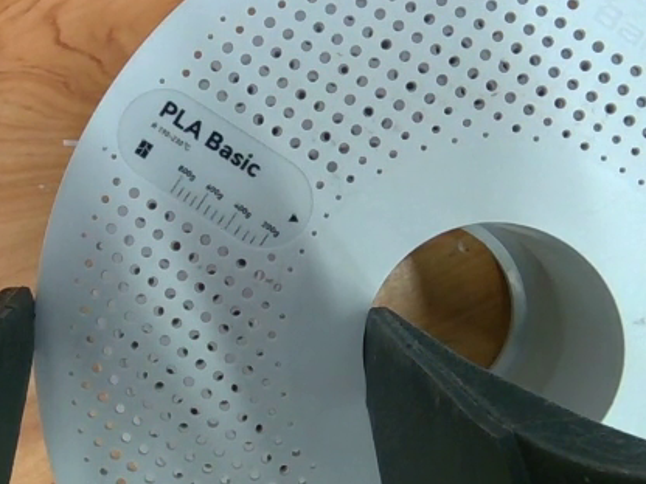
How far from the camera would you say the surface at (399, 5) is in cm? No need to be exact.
14 cm

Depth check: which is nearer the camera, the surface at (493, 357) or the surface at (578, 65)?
The surface at (578, 65)

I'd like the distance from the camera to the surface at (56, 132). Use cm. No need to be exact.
20 cm

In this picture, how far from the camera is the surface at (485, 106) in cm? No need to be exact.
15 cm

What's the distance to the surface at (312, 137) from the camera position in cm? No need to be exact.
14 cm

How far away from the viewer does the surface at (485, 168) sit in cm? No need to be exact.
15 cm

